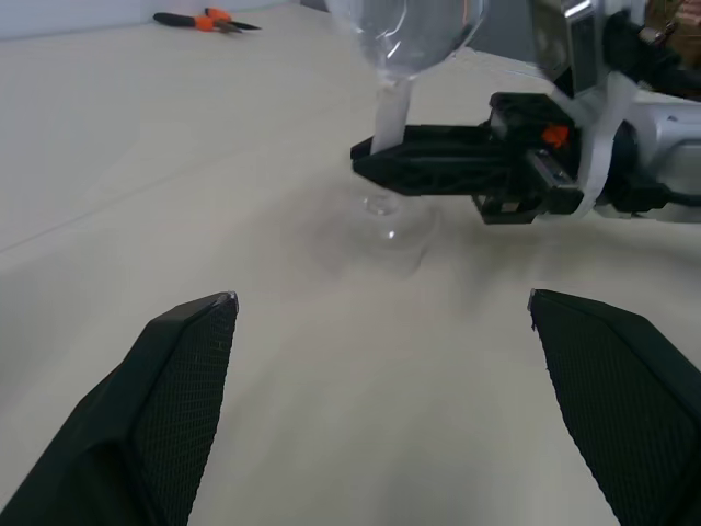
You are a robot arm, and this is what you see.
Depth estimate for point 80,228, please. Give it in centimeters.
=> 24.7 cm
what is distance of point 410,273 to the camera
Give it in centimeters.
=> 24.5 cm
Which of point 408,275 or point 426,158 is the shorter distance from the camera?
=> point 426,158
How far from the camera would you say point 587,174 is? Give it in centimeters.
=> 19.9 cm
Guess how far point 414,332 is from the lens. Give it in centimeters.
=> 21.1 cm
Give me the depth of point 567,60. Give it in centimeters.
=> 17.5 cm
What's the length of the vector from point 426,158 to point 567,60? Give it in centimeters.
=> 6.9 cm
